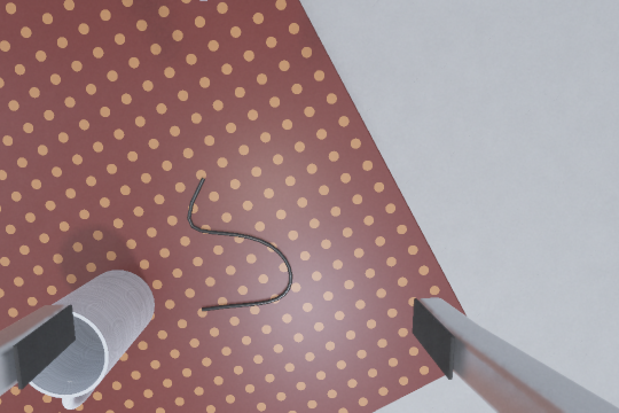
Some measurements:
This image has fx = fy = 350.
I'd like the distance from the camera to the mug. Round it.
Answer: 31 centimeters
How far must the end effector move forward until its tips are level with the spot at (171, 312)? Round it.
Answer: 27 centimeters
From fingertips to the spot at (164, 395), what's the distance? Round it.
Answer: 37 centimeters
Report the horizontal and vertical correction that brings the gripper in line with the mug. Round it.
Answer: left by 13 centimeters and down by 10 centimeters
